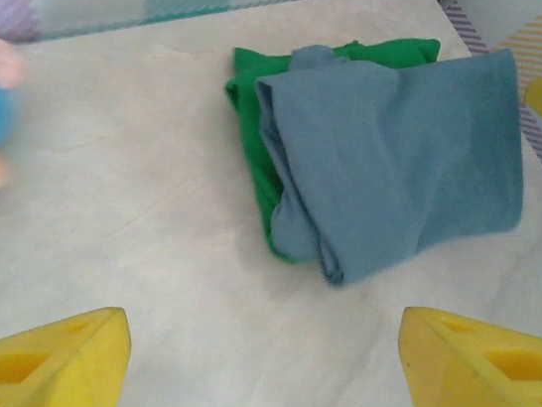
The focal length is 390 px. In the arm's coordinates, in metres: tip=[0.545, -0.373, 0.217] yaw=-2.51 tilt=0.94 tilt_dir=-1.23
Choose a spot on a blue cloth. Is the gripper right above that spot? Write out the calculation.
Blue cloth: pixel (398, 162)
Spot straight below the gripper: (156, 348)
Offset right in the image: about 0.159 m
Offset up in the image: about 0.130 m
Image right, in the arm's axes = (cos(yaw), sin(yaw)) = (cos(-2.51), sin(-2.51)) = (-0.807, -0.590)
Image up, in the arm's axes = (-sin(yaw), cos(yaw)) = (0.590, -0.807)
Move = offset right * image right + offset up * image up = 0.159 * (-0.807, -0.590) + 0.130 * (0.590, -0.807) = (-0.052, -0.199) m
Goal = tip + move = (0.545, -0.373) + (-0.052, -0.199) = (0.493, -0.572) m
Length of the move = sqrt((-0.052)^2 + (-0.199)^2) = 0.206 m
Lined up (within 0.02 m)? 0.206 >= 0.02, so no
